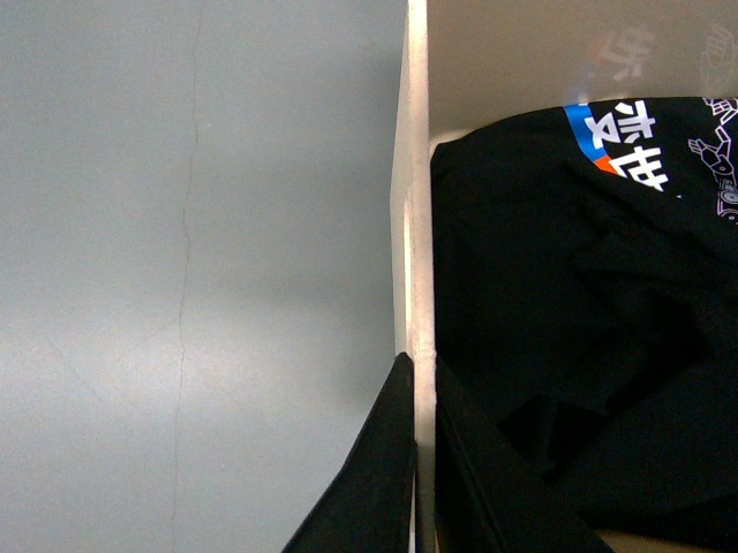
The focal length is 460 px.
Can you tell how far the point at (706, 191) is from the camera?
~26.3 centimetres.
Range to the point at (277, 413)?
~33.0 centimetres.
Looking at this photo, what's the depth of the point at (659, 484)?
~23.5 centimetres.
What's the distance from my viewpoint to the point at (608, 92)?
~25.9 centimetres.
